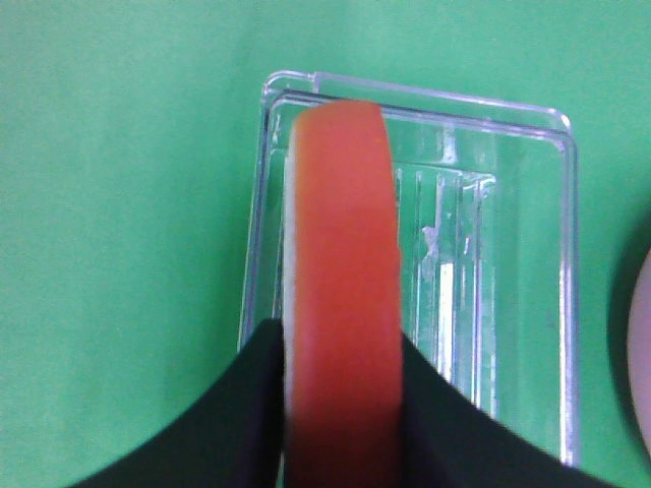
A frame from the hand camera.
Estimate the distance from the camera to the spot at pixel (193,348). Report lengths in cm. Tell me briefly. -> Its depth is about 21.8cm.
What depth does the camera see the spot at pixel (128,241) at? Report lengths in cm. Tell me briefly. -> It's roughly 21.9cm from the lens.
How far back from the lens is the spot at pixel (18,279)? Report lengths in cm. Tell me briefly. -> Estimated at 20.7cm.
